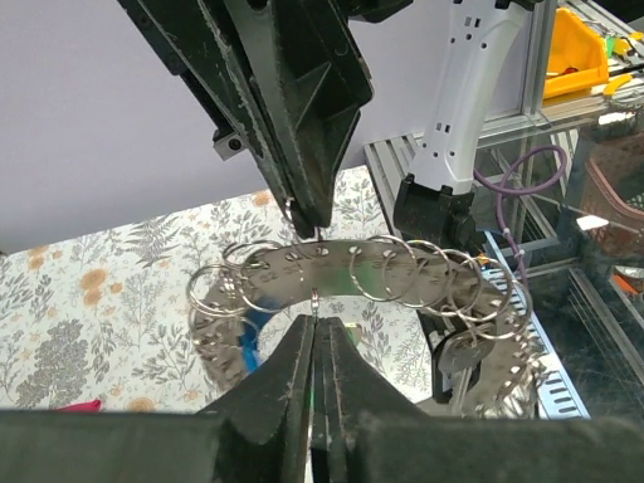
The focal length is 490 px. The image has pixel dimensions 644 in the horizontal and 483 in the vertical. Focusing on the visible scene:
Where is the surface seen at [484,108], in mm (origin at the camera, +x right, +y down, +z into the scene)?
(172, -140, 521)

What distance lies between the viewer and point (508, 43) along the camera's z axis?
1.614 ft

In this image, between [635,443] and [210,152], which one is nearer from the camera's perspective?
[635,443]

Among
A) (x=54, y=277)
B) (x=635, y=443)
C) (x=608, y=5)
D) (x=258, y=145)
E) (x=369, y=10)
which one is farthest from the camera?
(x=608, y=5)

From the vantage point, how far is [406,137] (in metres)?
0.892

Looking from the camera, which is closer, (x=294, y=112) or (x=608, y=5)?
(x=294, y=112)

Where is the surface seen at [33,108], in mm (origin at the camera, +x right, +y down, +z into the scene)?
(-448, -205, 763)

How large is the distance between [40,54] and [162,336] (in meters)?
0.443

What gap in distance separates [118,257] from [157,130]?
0.220 meters

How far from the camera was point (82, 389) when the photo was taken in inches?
25.11

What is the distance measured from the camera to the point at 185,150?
84.9 centimetres

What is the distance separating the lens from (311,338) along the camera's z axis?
120mm

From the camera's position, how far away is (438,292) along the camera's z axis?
0.546ft

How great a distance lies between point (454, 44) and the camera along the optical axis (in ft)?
1.642

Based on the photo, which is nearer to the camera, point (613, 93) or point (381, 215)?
point (381, 215)

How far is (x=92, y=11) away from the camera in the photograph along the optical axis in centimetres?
68.6

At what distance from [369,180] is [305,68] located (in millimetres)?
630

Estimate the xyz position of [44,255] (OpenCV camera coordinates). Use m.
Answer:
(-0.488, 0.026, 0.855)

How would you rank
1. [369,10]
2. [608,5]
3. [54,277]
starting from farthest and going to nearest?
[608,5] → [54,277] → [369,10]

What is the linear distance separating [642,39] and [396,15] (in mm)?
557

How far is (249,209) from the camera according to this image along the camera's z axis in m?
0.835

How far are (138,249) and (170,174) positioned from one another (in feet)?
0.492

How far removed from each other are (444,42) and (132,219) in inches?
24.98
